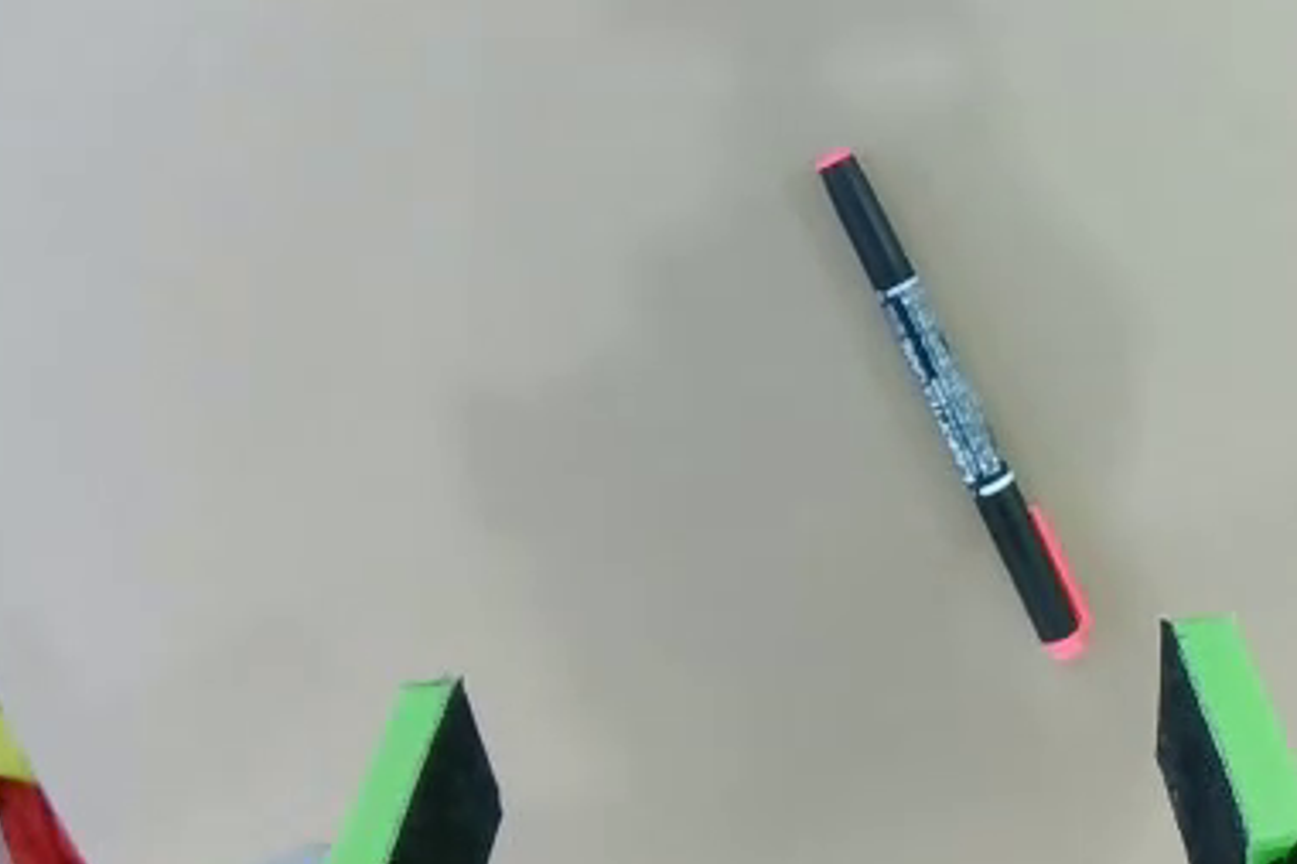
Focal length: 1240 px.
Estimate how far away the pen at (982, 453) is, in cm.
30.3
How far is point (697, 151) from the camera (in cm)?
29.4
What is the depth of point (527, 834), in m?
0.321
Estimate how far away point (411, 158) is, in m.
0.298
